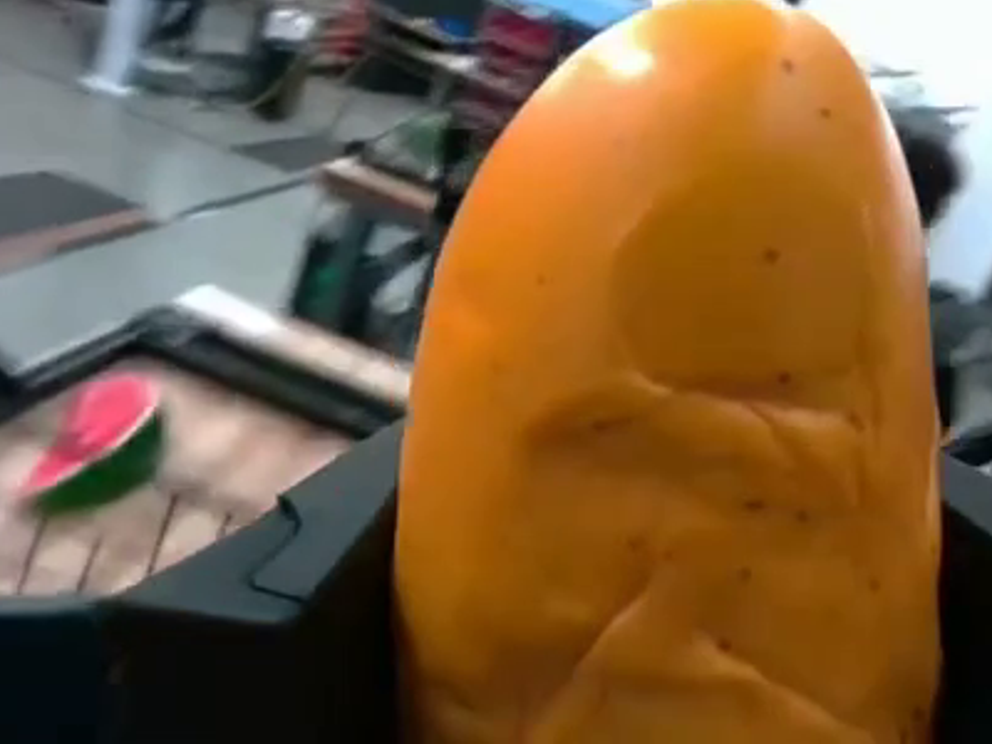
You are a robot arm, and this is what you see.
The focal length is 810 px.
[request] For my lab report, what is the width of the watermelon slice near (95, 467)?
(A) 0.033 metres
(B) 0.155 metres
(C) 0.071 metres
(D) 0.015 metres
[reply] (C) 0.071 metres
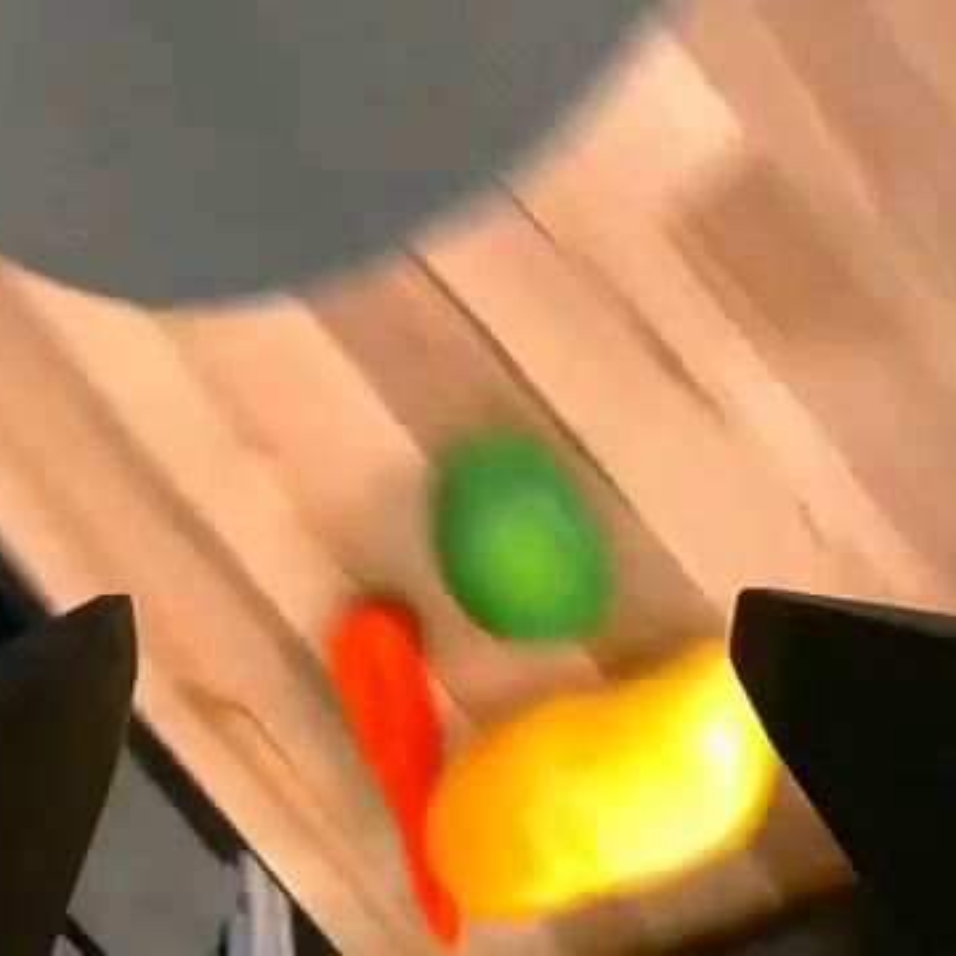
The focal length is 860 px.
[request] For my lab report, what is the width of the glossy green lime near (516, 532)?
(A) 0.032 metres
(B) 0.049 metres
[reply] (B) 0.049 metres
